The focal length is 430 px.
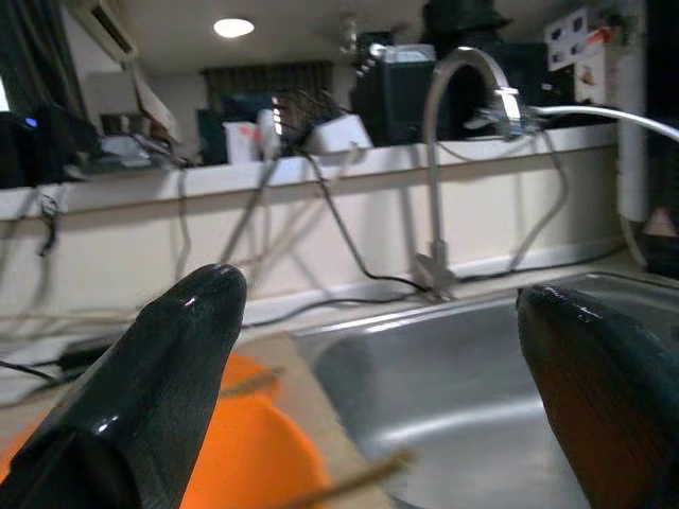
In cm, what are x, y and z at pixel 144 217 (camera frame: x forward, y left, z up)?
(57.6, 26.6, 5.5)

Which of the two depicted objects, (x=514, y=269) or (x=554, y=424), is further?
(x=514, y=269)

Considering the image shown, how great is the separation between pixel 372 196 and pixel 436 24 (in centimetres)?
32.1

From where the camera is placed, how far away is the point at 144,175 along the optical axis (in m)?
0.554

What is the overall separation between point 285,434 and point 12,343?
489 mm

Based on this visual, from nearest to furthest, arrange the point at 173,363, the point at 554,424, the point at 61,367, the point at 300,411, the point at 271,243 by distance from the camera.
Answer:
the point at 173,363 → the point at 554,424 → the point at 300,411 → the point at 61,367 → the point at 271,243

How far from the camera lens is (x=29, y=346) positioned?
0.546 meters

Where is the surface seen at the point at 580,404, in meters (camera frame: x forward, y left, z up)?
(0.076, -0.043, -0.026)

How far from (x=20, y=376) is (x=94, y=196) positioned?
229 mm

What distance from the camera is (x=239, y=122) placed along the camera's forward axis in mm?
620

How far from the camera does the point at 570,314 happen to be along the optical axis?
81 mm

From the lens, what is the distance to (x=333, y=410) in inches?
14.19

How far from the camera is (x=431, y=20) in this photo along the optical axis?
719 millimetres

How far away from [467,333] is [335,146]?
321 mm

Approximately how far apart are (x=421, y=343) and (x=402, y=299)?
0.270 feet

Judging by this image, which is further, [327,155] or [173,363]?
[327,155]

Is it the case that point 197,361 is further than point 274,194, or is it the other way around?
point 274,194

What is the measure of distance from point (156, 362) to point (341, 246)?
1.946 ft

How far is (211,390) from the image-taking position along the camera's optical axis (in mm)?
84

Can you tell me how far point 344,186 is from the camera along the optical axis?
639 mm

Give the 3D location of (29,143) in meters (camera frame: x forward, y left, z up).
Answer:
(0.564, 0.414, 0.153)

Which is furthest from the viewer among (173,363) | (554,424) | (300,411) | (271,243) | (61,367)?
(271,243)

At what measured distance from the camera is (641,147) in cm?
62.2
